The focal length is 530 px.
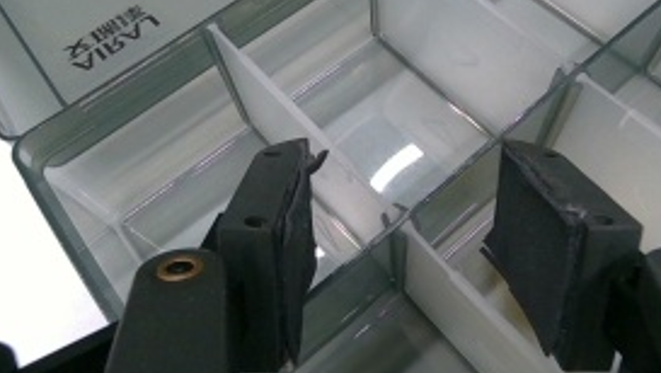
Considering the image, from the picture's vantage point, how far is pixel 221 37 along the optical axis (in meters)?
0.11

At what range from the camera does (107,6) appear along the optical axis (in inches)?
7.24

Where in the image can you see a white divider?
(463, 313)

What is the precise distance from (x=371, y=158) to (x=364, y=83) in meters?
0.03

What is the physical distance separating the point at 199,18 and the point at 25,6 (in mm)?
64

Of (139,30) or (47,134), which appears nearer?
(47,134)

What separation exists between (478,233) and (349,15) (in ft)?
0.27

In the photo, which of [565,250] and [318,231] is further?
[318,231]

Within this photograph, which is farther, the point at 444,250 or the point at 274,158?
the point at 444,250

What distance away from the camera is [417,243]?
9.0cm

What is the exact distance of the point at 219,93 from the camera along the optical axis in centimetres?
15.9

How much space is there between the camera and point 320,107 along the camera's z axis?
0.15 meters

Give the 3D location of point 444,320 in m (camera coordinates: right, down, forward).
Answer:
(0.024, 0.029, 0.110)

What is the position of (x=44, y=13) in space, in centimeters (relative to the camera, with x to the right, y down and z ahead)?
(-9.7, -5.9, 18.6)

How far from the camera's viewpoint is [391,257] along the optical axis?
0.10 metres

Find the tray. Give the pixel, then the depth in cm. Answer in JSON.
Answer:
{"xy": [487, 153], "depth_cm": 9.6}

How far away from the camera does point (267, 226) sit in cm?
6.6

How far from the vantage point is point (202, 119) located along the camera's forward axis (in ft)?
0.51

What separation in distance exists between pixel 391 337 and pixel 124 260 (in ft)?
0.22
